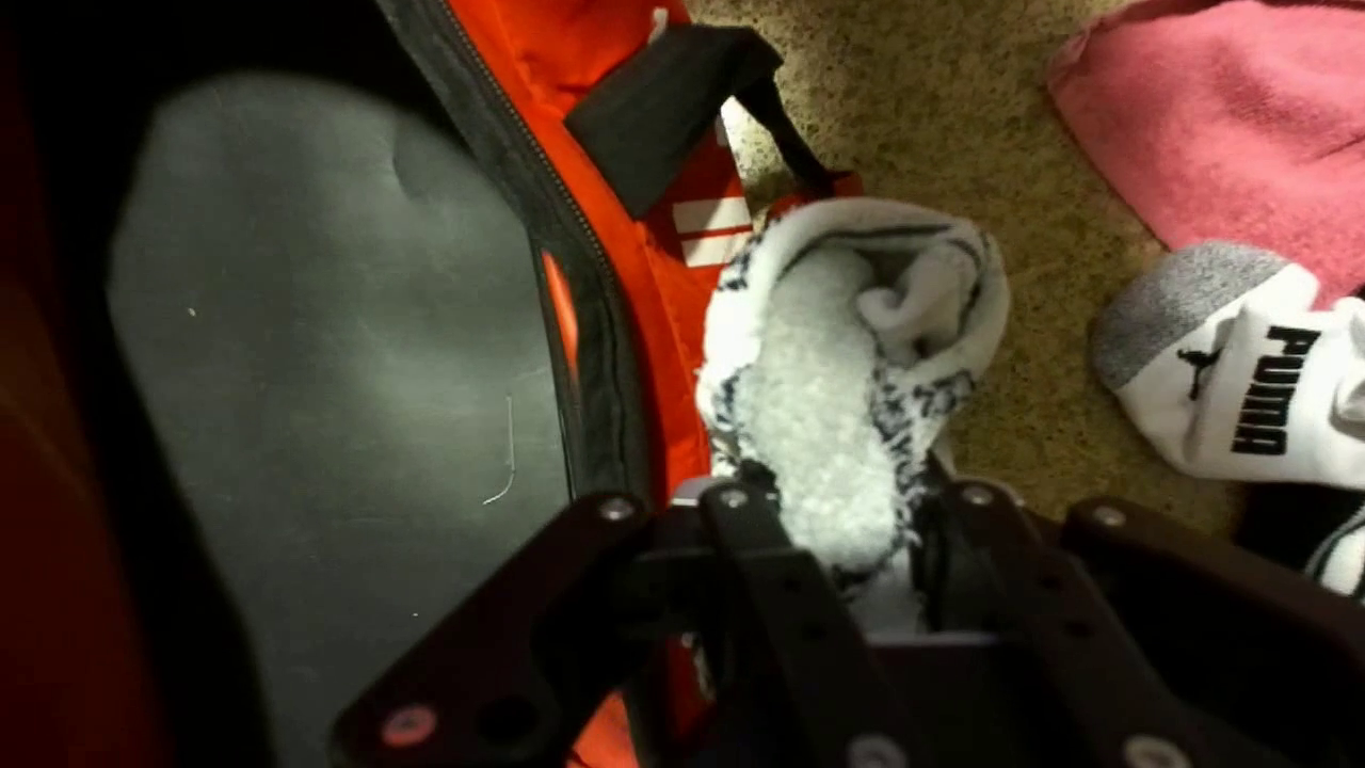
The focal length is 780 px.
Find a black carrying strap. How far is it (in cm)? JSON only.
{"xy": [642, 118], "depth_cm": 22.5}
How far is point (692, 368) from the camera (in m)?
0.236
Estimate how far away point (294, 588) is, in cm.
35.6
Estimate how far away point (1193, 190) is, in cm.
32.4
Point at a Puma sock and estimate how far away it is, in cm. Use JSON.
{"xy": [1230, 366], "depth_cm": 30.6}
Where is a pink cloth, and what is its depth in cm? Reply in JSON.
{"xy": [1206, 89], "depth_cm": 31.8}
